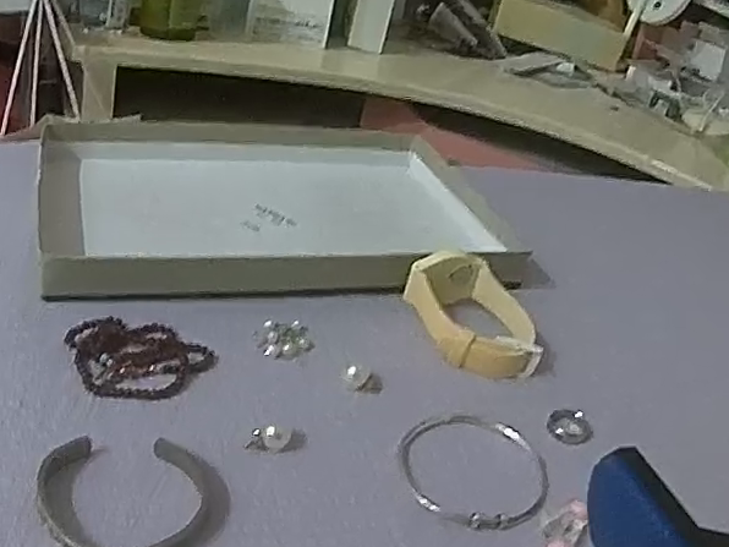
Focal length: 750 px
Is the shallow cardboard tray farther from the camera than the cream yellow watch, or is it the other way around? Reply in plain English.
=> Given the shallow cardboard tray and the cream yellow watch, the farther one from the lens is the shallow cardboard tray.
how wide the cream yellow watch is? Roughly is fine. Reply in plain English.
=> The width across the cream yellow watch works out to 8 cm.
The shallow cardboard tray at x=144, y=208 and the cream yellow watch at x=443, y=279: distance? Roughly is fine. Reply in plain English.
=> Going straight from the shallow cardboard tray at x=144, y=208 to the cream yellow watch at x=443, y=279 covers 20 cm.
